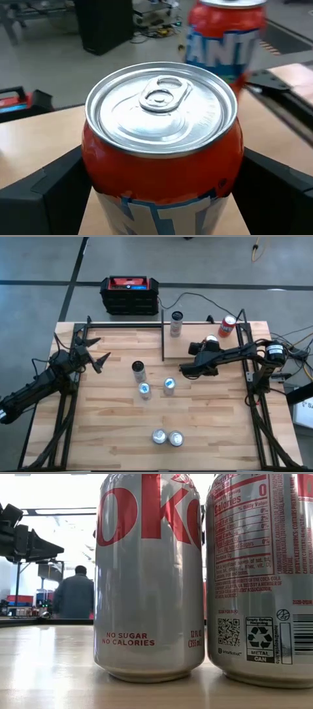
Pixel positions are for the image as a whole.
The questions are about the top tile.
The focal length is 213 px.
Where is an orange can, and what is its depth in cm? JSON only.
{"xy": [160, 150], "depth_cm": 6.4}
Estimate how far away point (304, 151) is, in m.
0.20
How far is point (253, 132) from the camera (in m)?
0.23
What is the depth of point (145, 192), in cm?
6.9
